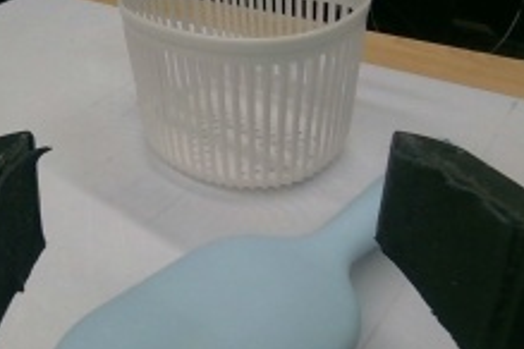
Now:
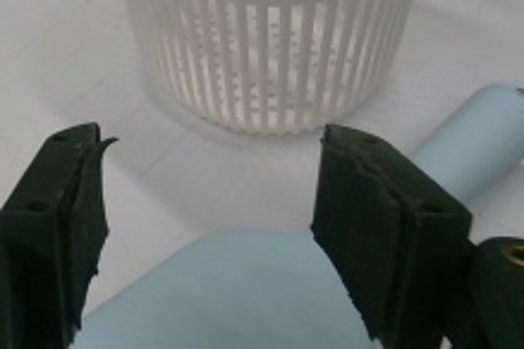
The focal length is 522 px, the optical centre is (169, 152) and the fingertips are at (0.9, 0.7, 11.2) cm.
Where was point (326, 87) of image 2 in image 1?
[298, 156]
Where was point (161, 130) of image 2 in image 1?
[163, 191]
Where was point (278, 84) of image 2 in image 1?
[261, 155]
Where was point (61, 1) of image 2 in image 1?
[71, 103]
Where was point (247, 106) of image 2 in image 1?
[237, 168]
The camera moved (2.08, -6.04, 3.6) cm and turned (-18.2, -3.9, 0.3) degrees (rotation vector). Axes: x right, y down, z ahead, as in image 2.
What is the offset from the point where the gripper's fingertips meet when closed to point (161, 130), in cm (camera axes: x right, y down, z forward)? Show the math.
Same point in image 1: (163, 191)
Lens distortion: small
Corrected for the turn = (163, 191) rotated by (18.2, 3.9, -0.3) degrees = (199, 22)
Disparity in y = 22 - 130 = -108 px
Pixels from centre = 22 - 152 = -130 px
Depth = (focal length * move down - pixels from centre * move ahead) / disparity = (522 * (-6.04) - (-130) * 3.6) / (-108) = (-3152.88 - (-468)) / (-108) = -2684.88 / (-108) = 24.9 cm
Right of the camera = (x - centre x) * depth / focal length = (161 - 169) * 24.9 / 522 = -0.4 cm
Down from the camera = (y - centre y) * depth / focal length = (130 - 152) * 24.9 / 522 = -1.0 cm
From the fingertips = (right, down, depth) - fingertips = (-0.4, -1.0, 24.9) - (0.9, 0.7, 11.2) = (-1.3, -1.7, 13.7) cm
Between the fingers? no
